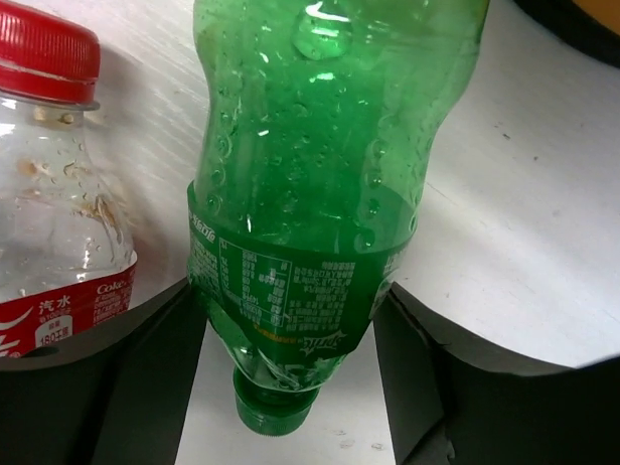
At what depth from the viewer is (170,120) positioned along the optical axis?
13.1 centimetres

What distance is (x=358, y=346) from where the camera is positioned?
16.7cm

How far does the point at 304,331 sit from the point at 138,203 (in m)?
0.08

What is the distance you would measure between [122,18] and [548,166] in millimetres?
150

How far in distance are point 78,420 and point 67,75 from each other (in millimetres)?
79

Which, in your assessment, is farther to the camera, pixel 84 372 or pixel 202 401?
pixel 202 401

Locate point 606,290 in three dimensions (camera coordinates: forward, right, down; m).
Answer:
(0.161, 0.123, 0.024)

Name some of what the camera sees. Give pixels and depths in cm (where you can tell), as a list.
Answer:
- green bottle (327, 143): 9.0 cm
- clear red-labelled bottle (45, 223)

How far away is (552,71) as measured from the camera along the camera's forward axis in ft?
0.43

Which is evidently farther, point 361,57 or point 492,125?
point 492,125

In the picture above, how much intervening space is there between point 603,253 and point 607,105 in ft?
0.19

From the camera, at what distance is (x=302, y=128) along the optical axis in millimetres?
89

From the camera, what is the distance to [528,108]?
13.4 cm

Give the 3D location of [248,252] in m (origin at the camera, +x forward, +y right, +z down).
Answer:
(0.095, -0.015, 0.005)

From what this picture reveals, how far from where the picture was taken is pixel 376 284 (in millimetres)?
103

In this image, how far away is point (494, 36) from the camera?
0.12 metres

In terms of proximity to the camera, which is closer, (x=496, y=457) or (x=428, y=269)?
(x=496, y=457)

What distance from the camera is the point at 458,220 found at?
14.8 cm
